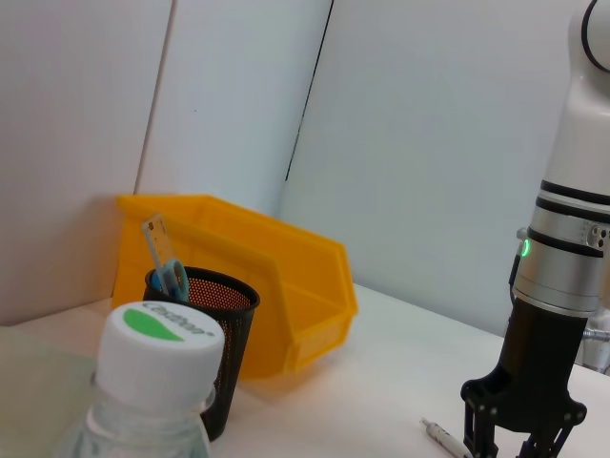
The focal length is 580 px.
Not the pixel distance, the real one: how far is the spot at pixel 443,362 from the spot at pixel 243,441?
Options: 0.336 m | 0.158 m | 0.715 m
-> 0.336 m
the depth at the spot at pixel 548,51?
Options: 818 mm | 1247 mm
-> 818 mm
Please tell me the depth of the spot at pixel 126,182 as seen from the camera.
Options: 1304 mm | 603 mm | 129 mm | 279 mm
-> 603 mm
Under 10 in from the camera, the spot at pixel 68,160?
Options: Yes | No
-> No
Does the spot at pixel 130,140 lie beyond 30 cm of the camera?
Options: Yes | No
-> Yes
